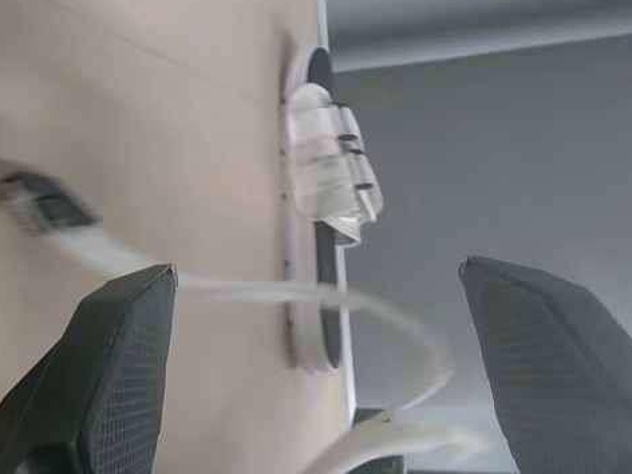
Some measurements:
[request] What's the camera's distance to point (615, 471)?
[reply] The range from the camera to point (615, 471) is 6.2 cm.
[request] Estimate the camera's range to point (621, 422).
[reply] Point (621, 422) sits 6.2 cm from the camera.
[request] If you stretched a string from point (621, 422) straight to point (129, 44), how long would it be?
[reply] The real-world distance between point (621, 422) and point (129, 44) is approximately 19.6 cm.
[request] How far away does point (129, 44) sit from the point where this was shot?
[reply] The range from the camera to point (129, 44) is 19.8 cm.
